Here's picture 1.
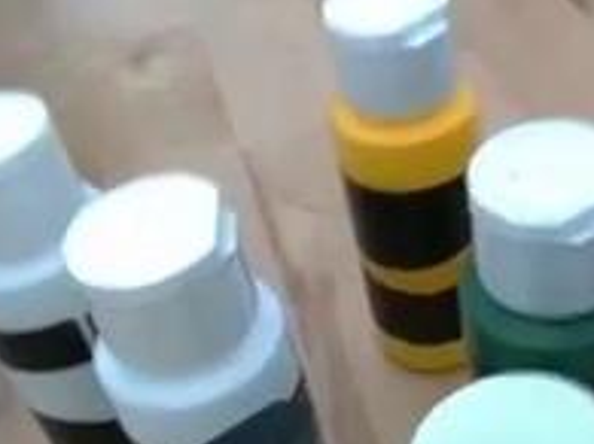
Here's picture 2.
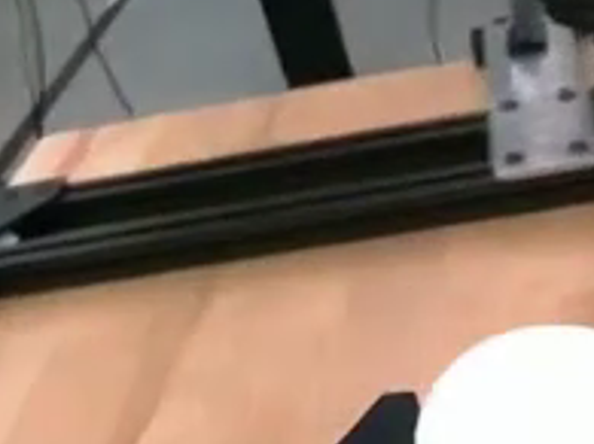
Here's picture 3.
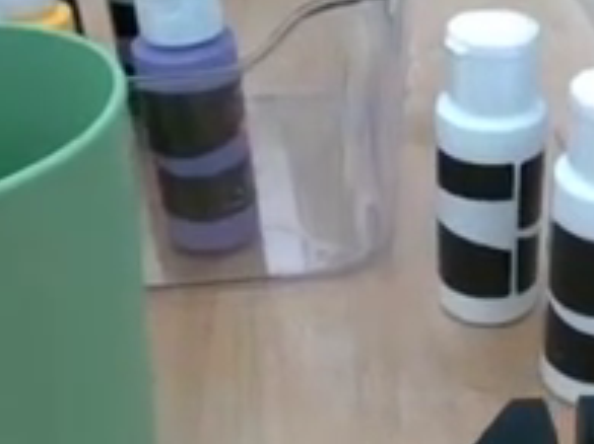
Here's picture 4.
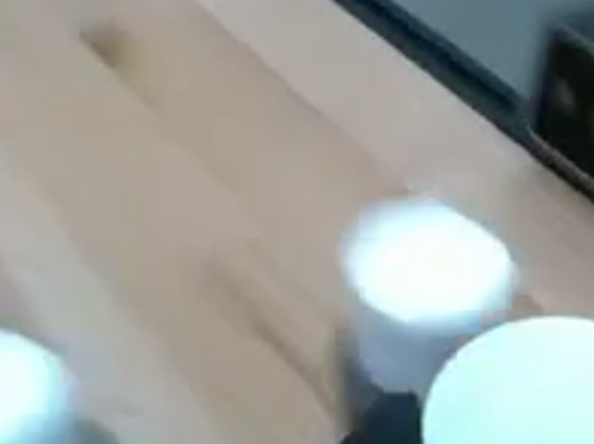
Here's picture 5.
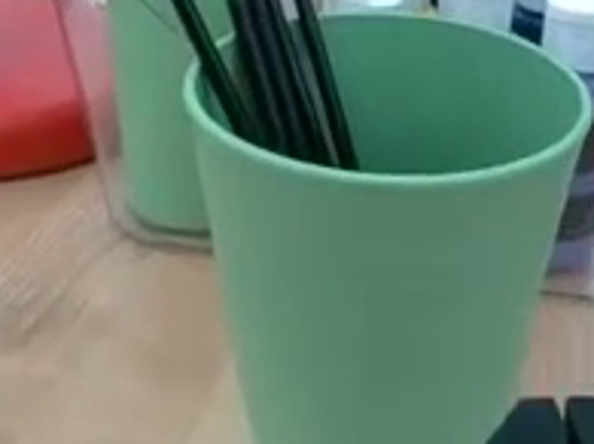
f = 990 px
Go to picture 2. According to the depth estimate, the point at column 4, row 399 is 45.5 centimeters from the camera.
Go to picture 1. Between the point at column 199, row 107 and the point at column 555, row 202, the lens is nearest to the point at column 555, row 202.
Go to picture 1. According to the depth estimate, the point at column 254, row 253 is 30.6 centimeters from the camera.
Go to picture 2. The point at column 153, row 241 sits 49.7 centimeters from the camera.
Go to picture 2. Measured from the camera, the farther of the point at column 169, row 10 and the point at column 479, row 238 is the point at column 169, row 10.
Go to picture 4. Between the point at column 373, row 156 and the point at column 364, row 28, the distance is 7.6 centimeters.
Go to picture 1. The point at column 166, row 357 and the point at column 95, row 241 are 2.2 centimeters apart.
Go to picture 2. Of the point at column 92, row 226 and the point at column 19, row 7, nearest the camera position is the point at column 92, row 226.
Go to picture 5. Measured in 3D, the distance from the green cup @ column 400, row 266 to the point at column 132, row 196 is 20.1 centimeters.
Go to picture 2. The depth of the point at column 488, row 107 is 53.2 centimeters.
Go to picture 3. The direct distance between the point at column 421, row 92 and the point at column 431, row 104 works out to 1.5 centimeters.
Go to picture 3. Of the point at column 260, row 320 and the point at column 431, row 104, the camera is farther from the point at column 431, row 104.
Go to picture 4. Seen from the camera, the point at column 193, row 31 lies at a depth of 39.2 centimeters.
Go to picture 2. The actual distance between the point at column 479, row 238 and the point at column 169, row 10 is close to 289.5 centimeters.
